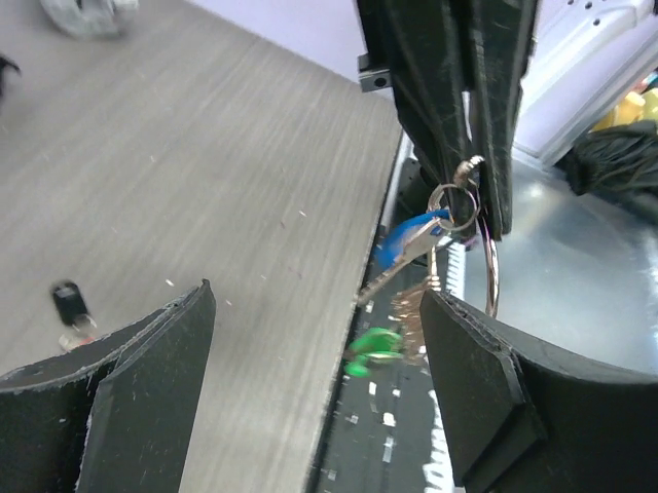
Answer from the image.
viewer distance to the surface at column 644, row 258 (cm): 72.0
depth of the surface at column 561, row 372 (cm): 7.0
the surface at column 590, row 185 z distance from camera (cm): 68.1
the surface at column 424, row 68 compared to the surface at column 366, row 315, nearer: surface at column 424, row 68
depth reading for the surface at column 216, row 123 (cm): 55.7
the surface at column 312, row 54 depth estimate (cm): 74.4
